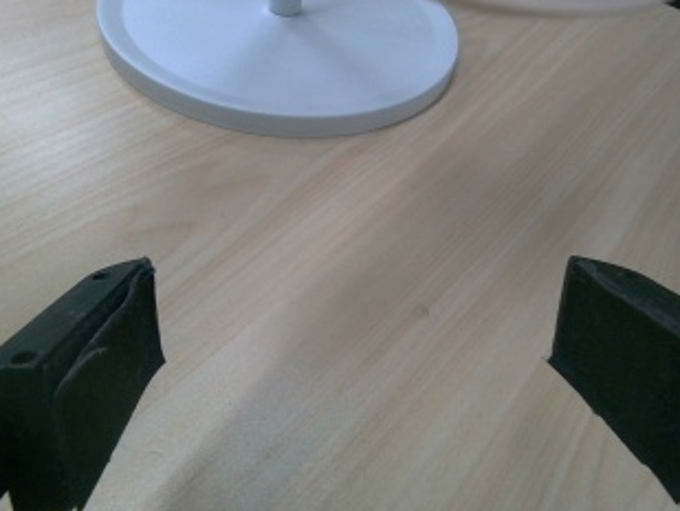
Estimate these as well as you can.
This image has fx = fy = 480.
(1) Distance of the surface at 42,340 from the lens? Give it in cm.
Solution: 6.4
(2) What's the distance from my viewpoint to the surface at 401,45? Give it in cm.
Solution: 27.5
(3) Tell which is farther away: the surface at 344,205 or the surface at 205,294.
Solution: surface at 344,205
